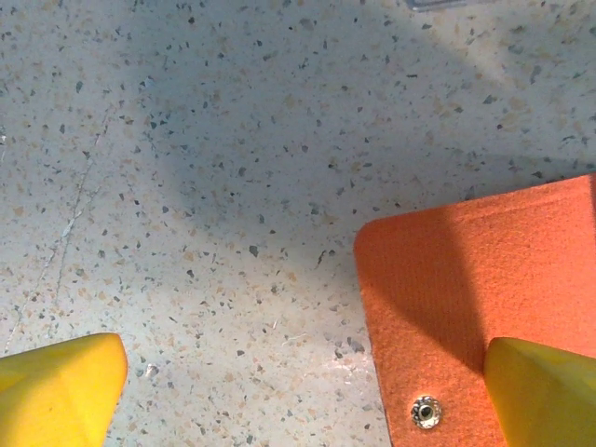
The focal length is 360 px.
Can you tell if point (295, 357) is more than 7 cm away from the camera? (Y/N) Y
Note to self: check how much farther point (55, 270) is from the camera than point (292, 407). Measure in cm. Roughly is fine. roughly 2 cm
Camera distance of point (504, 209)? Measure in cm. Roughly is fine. roughly 9 cm
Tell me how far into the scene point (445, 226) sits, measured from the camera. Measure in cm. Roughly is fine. roughly 9 cm
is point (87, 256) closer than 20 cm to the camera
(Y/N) Y
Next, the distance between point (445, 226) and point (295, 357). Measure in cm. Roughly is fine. roughly 7 cm
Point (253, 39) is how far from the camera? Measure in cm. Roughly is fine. roughly 12 cm
